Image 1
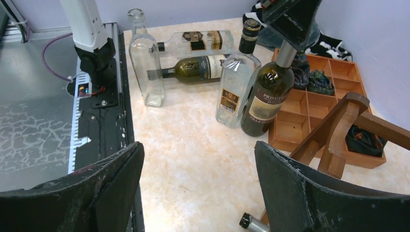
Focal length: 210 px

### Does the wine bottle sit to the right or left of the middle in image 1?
Right.

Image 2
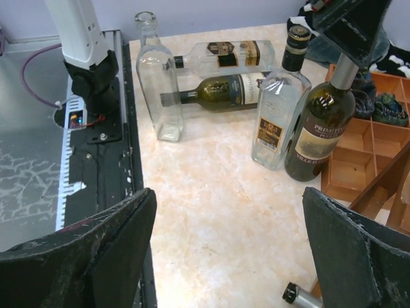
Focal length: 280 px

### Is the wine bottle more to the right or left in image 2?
Right.

